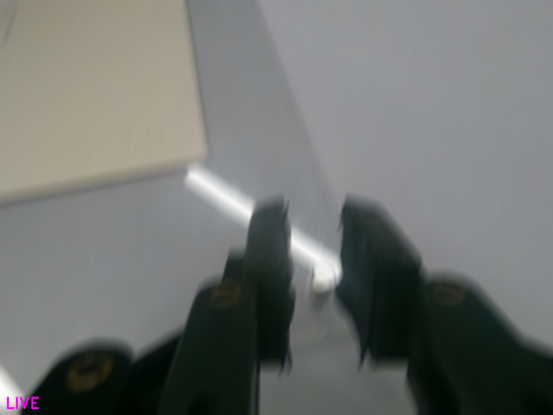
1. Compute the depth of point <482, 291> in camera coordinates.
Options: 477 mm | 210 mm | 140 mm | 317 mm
140 mm
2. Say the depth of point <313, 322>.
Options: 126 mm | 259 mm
126 mm
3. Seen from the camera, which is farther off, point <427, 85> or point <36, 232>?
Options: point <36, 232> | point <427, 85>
point <427, 85>
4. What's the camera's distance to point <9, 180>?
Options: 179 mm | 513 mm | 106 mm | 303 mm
179 mm
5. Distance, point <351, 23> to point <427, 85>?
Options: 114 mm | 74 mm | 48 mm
74 mm
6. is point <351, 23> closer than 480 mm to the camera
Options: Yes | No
Yes
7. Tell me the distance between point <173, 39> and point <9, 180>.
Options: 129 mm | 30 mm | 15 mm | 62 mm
129 mm
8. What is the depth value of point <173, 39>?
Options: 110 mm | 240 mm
240 mm
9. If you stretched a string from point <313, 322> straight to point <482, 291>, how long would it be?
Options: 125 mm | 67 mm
67 mm
